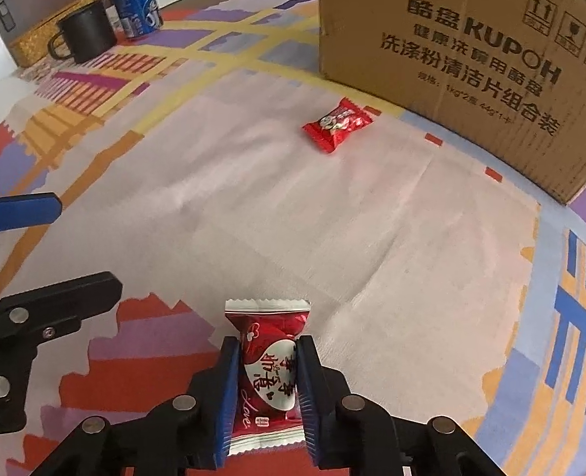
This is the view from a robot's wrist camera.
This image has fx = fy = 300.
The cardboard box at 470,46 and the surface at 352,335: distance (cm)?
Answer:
About 18.6cm.
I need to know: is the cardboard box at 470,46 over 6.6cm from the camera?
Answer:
Yes.
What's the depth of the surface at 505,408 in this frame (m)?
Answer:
About 0.107m.
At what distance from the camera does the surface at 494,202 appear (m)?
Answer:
About 0.169m.
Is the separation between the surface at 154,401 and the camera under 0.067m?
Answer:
No.
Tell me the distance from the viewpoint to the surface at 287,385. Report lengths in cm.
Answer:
About 10.1cm.
